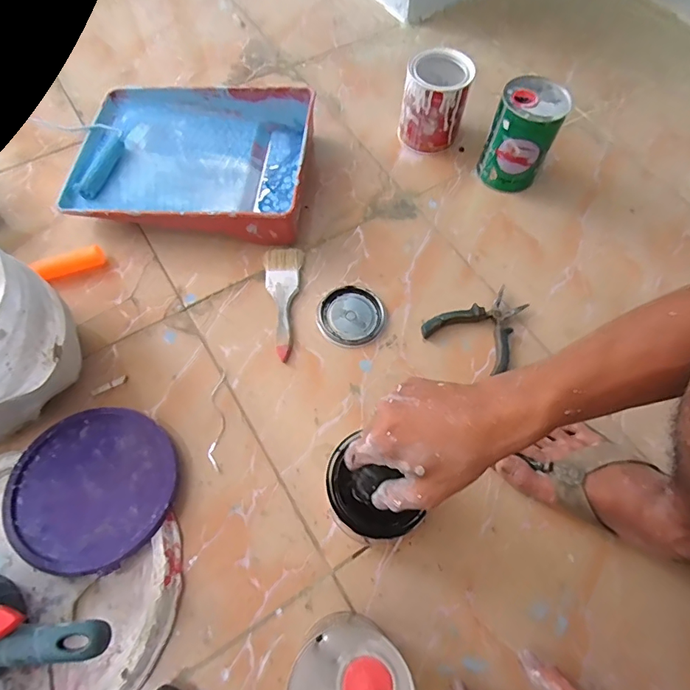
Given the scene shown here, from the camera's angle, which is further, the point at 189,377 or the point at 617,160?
the point at 617,160

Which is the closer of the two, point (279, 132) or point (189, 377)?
point (189, 377)

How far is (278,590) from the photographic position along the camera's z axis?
0.508m

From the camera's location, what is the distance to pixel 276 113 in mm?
790

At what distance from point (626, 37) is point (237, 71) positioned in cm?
83.3

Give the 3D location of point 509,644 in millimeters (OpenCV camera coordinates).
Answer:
(175, 320, 489)

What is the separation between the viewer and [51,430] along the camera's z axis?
21.64 inches

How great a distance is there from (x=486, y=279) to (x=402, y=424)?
16.53 inches

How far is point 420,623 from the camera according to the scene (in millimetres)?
496

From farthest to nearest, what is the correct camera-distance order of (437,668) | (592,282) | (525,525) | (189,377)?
(592,282), (189,377), (525,525), (437,668)

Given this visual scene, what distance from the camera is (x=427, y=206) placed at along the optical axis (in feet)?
2.471

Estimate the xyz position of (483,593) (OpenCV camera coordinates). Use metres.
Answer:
(0.154, 0.277, 0.511)

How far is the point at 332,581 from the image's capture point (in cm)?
51.3

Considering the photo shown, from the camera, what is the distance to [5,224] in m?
0.735

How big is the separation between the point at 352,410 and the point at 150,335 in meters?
0.303

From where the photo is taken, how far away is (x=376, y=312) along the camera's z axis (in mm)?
664

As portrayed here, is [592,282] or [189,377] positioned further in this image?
[592,282]

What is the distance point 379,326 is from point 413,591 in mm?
336

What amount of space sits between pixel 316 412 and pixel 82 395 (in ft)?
0.989

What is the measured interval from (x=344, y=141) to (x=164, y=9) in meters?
0.548

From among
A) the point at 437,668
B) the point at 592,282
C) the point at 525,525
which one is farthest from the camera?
the point at 592,282

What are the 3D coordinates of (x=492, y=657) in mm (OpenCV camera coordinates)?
(154, 327, 480)

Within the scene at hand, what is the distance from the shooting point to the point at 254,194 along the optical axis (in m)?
0.750
